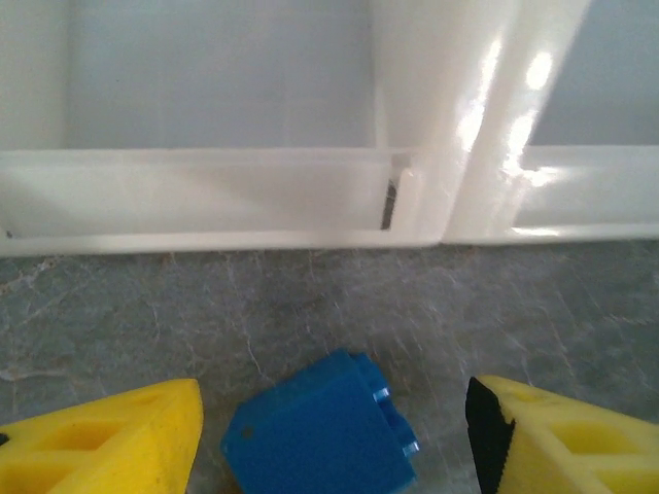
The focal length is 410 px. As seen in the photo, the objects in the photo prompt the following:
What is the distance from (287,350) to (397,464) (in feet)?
0.16

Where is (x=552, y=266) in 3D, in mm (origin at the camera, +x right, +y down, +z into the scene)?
(78, 6, 138)

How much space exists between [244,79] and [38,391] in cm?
11.8

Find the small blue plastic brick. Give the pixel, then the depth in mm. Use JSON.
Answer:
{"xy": [310, 437], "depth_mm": 97}

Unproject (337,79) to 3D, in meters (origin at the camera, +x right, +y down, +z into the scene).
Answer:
(0.004, -0.056, 0.135)

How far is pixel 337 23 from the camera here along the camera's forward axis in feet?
0.45

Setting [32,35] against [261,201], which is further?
[32,35]

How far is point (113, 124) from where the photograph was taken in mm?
129

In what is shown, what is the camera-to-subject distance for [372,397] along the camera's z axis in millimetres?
100

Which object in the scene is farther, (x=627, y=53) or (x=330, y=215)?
(x=627, y=53)

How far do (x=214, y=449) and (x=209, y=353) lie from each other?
0.03m

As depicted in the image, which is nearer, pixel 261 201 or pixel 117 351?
pixel 261 201

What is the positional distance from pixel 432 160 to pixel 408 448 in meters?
0.07

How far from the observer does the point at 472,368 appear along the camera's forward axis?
0.13 meters

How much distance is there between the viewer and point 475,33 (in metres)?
0.07

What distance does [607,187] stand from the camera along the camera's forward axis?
0.321 feet

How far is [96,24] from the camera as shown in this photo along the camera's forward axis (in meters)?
0.13

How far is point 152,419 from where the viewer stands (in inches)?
2.92
